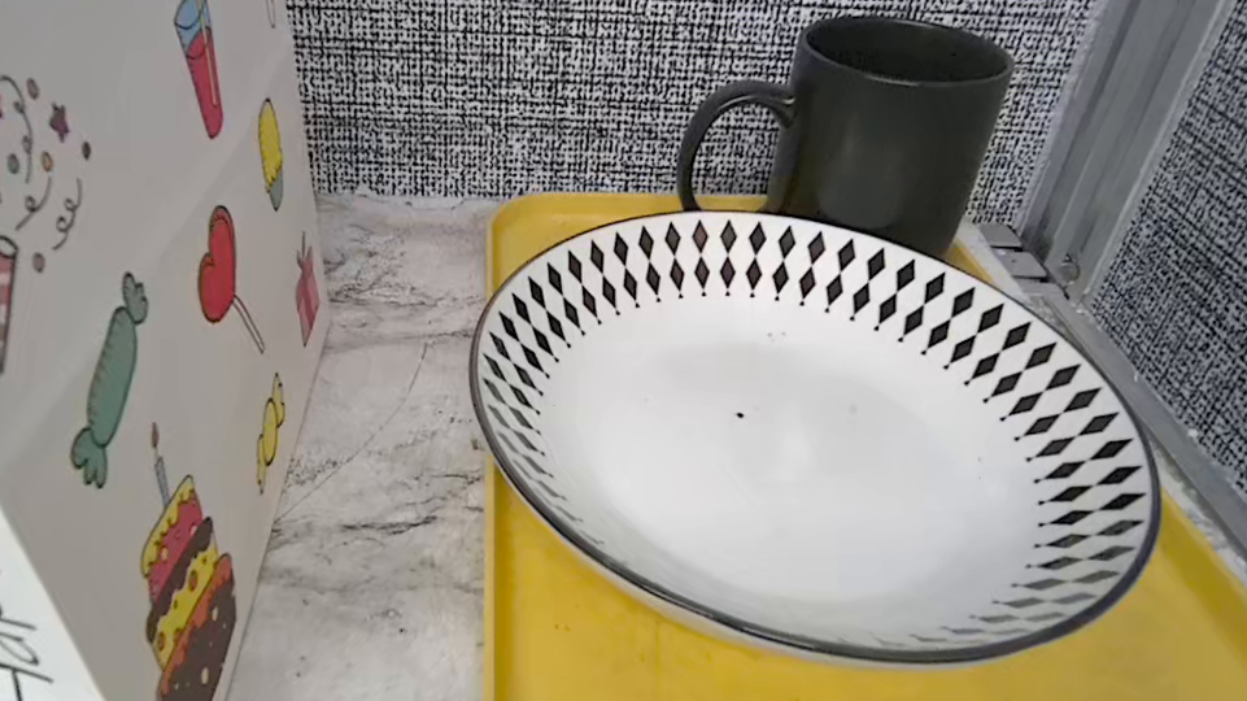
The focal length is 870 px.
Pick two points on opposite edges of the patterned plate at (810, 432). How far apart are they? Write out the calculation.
Actual size ≈ 19.7 cm
Edges: (474, 338), (1151, 543)
Apparent size = √((1151 − 474)² + (543 − 338)²) = 707 px
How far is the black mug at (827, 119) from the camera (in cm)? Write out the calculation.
Actual size ≈ 11.1 cm
Edges: (706, 97), (987, 150)
Apparent size = √((987 − 706)² + (150 − 97)²) = 286 px
Depth = focal length × actual size ÷ apparent size = 870 × 11.1 ÷ 286 = 33.8 cm
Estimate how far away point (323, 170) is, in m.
0.45
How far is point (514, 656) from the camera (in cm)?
24.0
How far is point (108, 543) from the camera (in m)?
0.17
